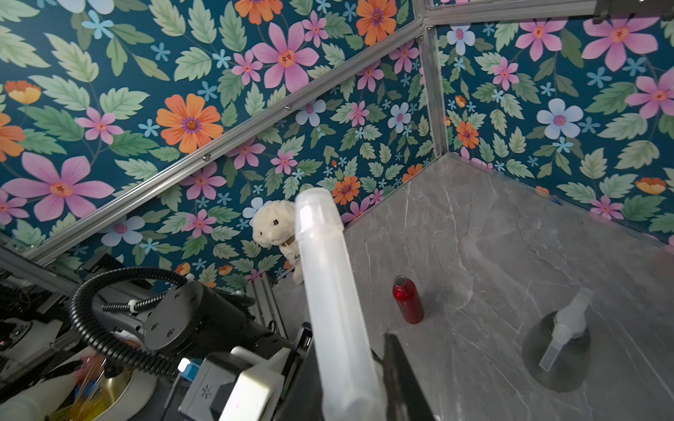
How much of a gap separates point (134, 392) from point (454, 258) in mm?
816

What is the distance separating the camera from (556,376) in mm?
386

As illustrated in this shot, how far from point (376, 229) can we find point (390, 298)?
204mm

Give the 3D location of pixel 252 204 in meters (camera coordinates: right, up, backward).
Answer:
(-0.229, 0.017, -0.697)

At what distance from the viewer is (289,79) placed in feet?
1.94

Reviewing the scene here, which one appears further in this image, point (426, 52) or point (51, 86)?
point (426, 52)

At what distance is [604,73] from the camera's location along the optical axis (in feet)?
1.35

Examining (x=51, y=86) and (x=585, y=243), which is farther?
(x=585, y=243)

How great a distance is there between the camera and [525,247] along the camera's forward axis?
53.6 centimetres

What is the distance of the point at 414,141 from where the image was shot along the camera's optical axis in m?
0.84

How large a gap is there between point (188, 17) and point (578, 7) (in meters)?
0.67

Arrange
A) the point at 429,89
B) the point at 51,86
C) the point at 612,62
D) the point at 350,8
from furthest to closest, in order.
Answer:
the point at 429,89
the point at 350,8
the point at 51,86
the point at 612,62

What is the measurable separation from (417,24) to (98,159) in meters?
0.78

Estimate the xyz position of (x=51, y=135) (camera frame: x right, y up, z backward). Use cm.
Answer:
(-50.4, 12.4, -46.8)

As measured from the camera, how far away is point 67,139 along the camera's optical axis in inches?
18.84

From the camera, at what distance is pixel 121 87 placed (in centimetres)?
47.7

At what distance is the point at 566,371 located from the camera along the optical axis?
14.58 inches

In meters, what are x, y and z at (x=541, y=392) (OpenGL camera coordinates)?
(0.321, -0.267, -0.383)

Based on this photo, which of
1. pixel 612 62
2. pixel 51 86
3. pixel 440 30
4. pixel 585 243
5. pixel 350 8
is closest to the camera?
pixel 612 62

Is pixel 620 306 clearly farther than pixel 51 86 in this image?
No

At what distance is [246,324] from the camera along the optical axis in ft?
0.87

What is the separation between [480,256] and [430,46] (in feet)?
1.76

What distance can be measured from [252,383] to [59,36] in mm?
595
